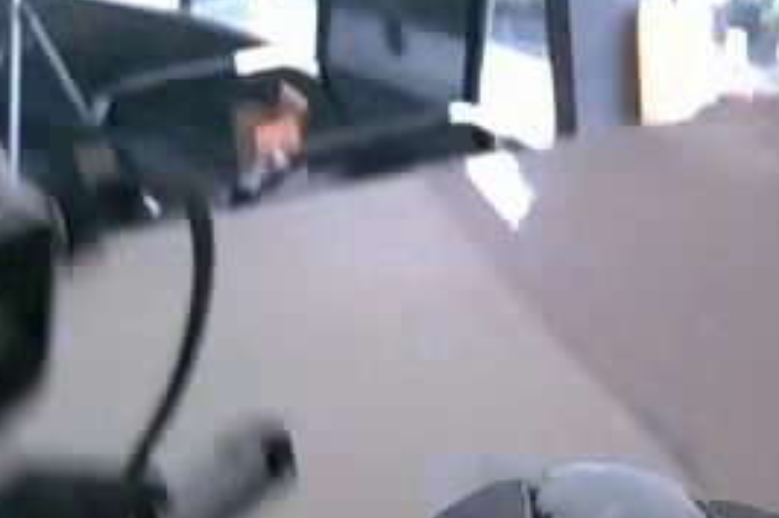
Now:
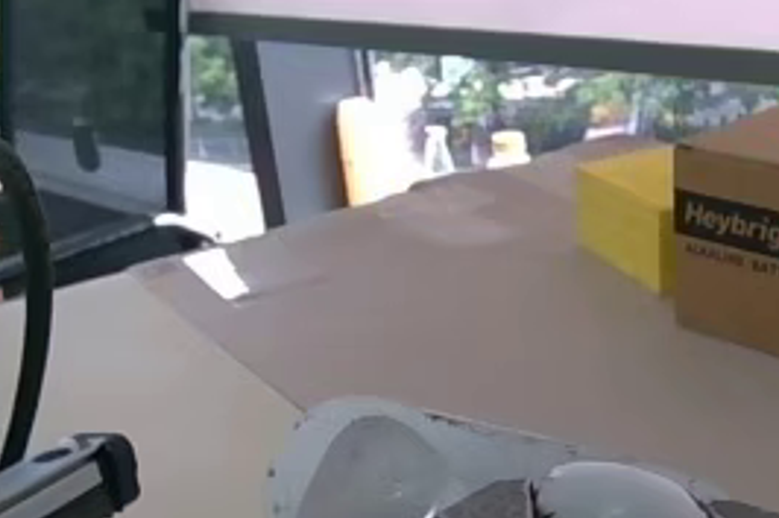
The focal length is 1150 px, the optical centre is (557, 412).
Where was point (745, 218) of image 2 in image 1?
out of view
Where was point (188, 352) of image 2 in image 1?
[467, 265]
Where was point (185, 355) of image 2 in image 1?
[464, 268]
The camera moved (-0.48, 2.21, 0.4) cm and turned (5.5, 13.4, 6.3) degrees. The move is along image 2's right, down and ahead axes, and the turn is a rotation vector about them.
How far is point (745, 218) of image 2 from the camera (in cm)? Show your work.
Same point in image 1: out of view, so can't triangulate
Depth ~ 49.5 cm
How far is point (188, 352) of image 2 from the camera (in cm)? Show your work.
Same point in image 1: (467, 265)
Lens distortion: small
With the camera's turn undone = (467, 265) rotated by (-5.5, -13.4, -6.3) degrees = (178, 398)
Parallax in y = 398 - 352 = 46 px
Pixels from centre = 398 - 412 = -14 px
Depth = (focal length * move down - pixels from centre * move ahead) / parallax = (1150 * 2.21 - (-14) * 0.4) / 46 = (2541.5 - (-5.6)) / 46 = 2547.1 / 46 = 55.4 cm
